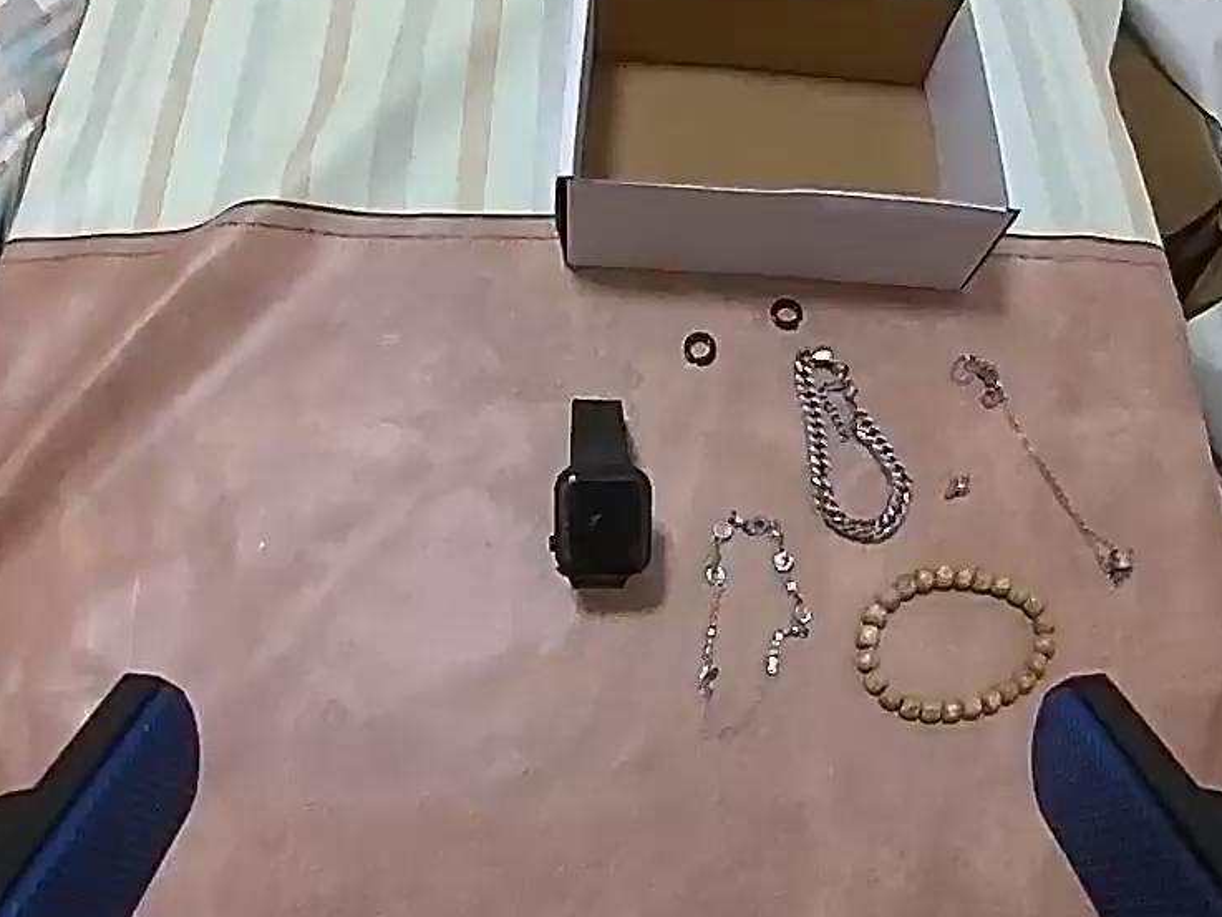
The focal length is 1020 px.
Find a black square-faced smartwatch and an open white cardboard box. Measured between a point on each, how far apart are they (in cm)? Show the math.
Black square-faced smartwatch: at (599, 494), depth ≈ 35.0 cm
Open white cardboard box: at (785, 138), depth ≈ 46.7 cm
Gap across the image ≈ 17.7 cm
Depth gap = 46.7 - 35.0 = 11.7 cm
Straight-line distance = √(gap across the image² + depth gap²) = √(17.7² + 11.7²) = 21.2 cm
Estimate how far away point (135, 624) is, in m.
0.373
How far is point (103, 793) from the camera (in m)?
0.084
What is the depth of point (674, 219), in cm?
39.4
